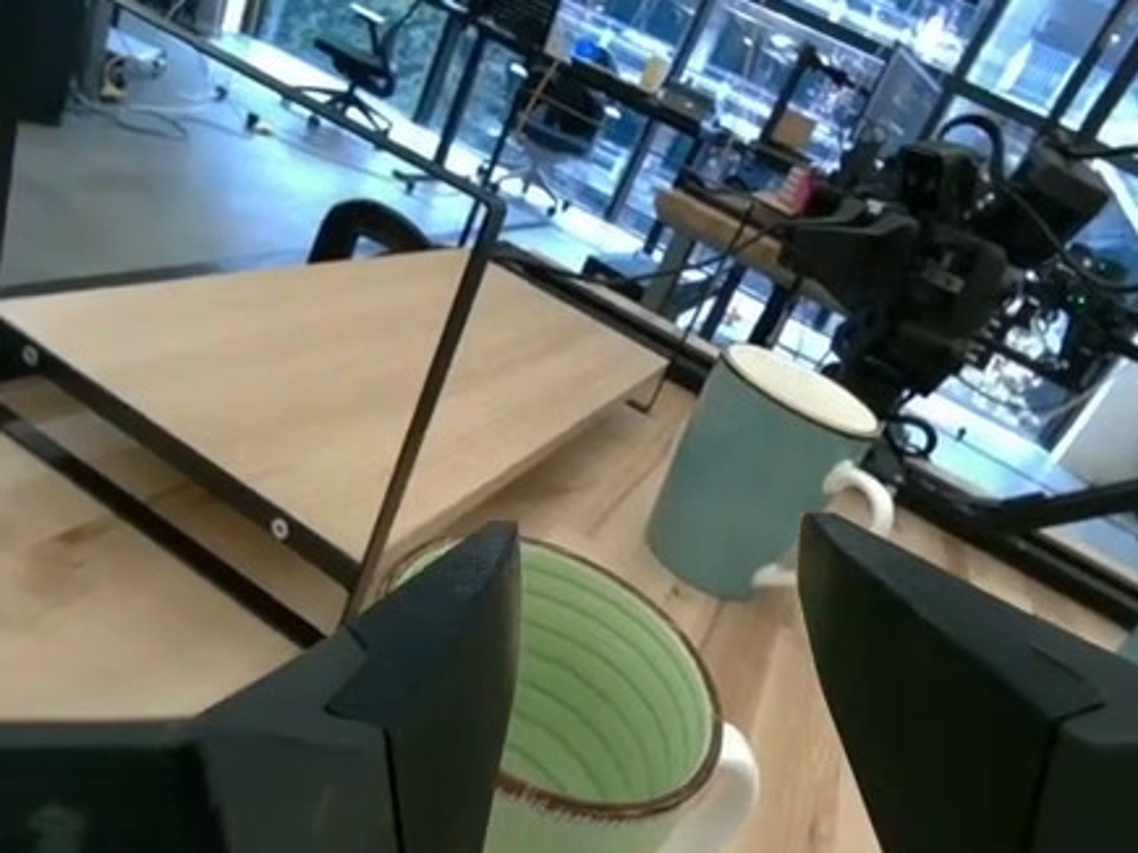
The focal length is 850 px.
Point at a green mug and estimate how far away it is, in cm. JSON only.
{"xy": [626, 817], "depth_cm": 17.1}
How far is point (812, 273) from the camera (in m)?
0.611
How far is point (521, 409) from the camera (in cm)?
46.7
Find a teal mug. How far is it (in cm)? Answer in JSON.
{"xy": [783, 433], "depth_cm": 42.7}
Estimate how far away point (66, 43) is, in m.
2.945
